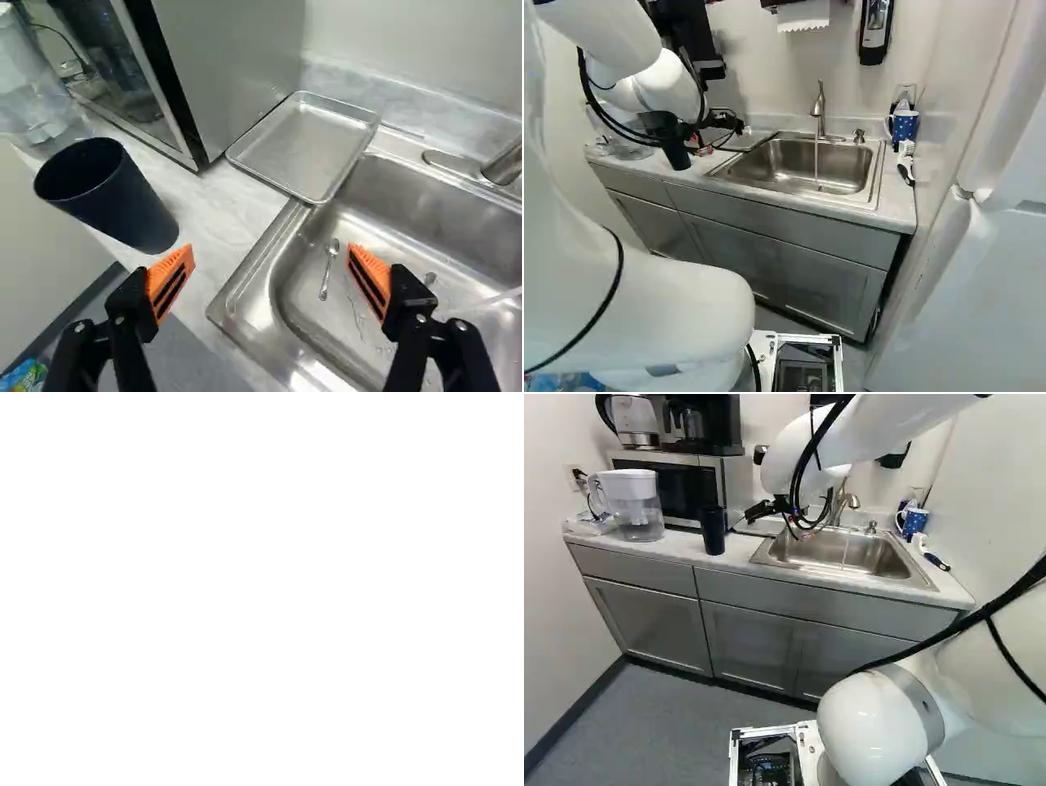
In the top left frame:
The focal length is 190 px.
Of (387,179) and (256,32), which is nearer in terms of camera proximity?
(256,32)

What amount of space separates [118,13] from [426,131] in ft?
1.937

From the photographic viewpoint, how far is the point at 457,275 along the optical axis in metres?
0.473

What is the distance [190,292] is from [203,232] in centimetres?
9.7

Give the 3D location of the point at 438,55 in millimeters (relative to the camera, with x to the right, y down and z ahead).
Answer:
(342, -299, 379)

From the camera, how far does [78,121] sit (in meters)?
0.377

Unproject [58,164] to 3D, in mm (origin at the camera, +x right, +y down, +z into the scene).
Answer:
(-231, -44, 208)

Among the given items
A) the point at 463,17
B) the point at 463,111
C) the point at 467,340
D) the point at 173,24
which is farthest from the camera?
the point at 463,111

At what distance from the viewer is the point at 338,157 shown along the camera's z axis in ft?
1.413

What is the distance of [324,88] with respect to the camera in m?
0.521

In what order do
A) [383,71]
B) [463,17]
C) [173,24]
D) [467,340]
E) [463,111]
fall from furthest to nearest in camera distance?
[383,71]
[463,111]
[463,17]
[173,24]
[467,340]

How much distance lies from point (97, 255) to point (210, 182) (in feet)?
3.405

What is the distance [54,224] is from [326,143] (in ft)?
3.478

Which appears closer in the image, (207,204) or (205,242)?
(205,242)

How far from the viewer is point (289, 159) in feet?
1.408

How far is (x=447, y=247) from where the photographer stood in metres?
0.473

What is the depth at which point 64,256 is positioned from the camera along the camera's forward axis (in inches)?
34.18

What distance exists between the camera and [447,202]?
1.363 ft

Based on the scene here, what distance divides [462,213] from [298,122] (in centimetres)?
41.9

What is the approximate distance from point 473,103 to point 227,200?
1.759 ft

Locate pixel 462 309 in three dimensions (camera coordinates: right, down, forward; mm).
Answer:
(454, 244, 443)

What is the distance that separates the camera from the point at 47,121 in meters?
0.336

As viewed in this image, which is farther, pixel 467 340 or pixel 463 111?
pixel 463 111
